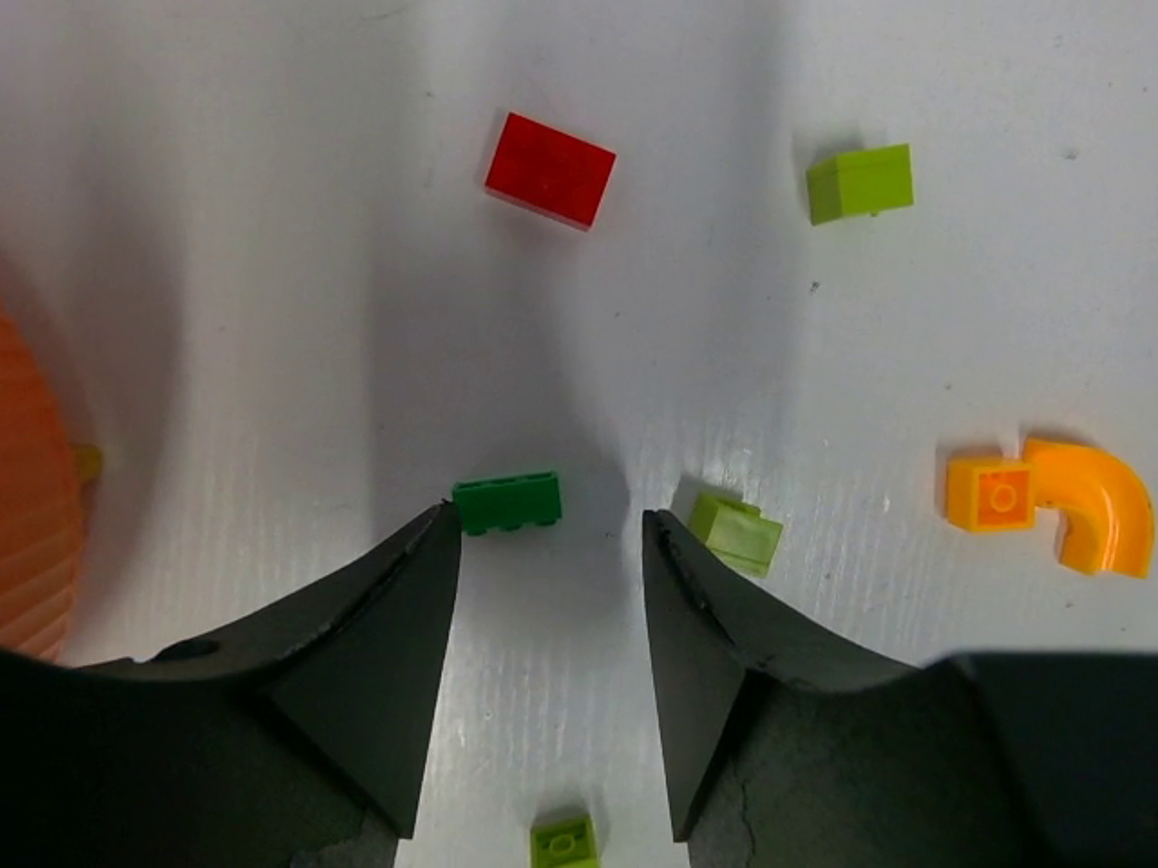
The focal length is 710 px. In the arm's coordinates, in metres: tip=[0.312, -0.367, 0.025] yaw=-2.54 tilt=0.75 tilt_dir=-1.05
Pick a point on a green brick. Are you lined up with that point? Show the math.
Green brick: pixel (512, 501)
Where the gripper would land if lowered vertically: (547, 511)
Offset right in the picture ≈ -0.008 m
Offset up in the picture ≈ 0.002 m
Picture right, in the arm's axes = (cos(yaw), sin(yaw)) = (cos(-2.54), sin(-2.54)) = (-0.824, -0.566)
Picture up, in the arm's axes = (-sin(yaw), cos(yaw)) = (0.566, -0.824)
Move = offset right * picture right + offset up * picture up = -0.008 * (-0.824, -0.566) + 0.002 * (0.566, -0.824) = (0.008, 0.003) m
Target = tip + move = (0.312, -0.367) + (0.008, 0.003) = (0.320, -0.364) m
Length of the move = sqrt(0.008^2 + 0.003^2) = 0.009 m
Lined up (within 0.02 m)? 0.009 < 0.02, so yes
